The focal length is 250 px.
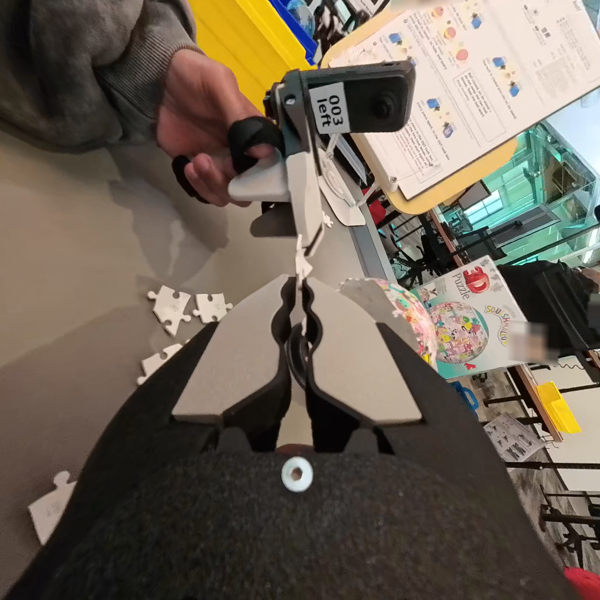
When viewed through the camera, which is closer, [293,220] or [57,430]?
[57,430]

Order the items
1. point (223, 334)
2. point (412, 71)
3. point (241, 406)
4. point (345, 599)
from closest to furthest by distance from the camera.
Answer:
point (345, 599) → point (241, 406) → point (223, 334) → point (412, 71)

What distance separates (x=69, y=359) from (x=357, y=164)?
0.825 metres

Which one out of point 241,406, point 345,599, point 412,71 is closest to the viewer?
point 345,599

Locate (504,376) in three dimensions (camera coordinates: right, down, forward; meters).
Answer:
(3.694, 1.377, 4.554)

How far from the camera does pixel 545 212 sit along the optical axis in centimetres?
155.6

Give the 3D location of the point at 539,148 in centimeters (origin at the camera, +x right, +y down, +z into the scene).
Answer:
(469.3, -296.0, 493.2)

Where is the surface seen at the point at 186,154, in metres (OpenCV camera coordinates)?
(-0.098, -0.125, 0.216)

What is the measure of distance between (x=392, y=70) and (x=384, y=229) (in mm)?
3658

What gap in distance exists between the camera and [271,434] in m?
0.214

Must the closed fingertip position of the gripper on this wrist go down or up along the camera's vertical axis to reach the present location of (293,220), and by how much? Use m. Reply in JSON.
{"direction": "up", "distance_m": 0.052}

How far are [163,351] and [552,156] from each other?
7.241 metres

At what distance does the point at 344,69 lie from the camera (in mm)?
203

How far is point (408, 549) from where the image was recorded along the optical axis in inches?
1.59

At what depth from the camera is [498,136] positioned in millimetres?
442

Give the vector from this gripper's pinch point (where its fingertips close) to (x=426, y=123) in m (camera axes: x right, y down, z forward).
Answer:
(0.226, -0.304, 0.305)

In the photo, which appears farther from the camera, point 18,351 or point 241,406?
point 18,351

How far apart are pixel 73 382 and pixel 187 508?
0.485ft

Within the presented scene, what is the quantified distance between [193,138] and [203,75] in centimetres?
4.4

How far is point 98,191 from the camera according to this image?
20.1cm

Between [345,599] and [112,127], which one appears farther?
[112,127]

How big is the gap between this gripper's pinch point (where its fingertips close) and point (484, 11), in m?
0.648

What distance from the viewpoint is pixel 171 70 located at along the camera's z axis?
17.6 centimetres

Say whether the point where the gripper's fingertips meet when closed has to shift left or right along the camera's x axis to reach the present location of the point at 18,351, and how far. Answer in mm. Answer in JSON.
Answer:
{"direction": "left", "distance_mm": 149}

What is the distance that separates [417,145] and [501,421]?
7.330ft

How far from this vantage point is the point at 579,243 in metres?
4.725

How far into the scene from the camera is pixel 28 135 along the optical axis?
175 mm
